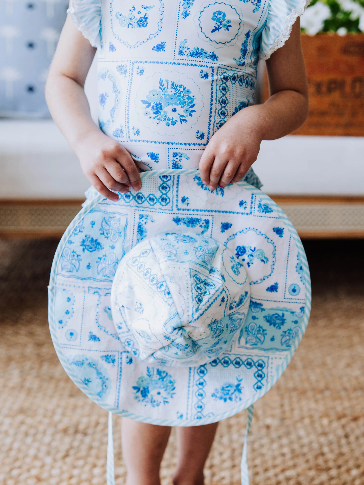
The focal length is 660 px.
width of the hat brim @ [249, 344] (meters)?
0.311 m wide.
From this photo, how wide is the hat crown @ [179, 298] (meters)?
0.160 m, roughly.
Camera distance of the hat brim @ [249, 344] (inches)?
That's 31.8 in.
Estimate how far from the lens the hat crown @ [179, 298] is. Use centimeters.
The depth is 73.2 cm.
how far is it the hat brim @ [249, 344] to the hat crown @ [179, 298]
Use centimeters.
~13.0 cm
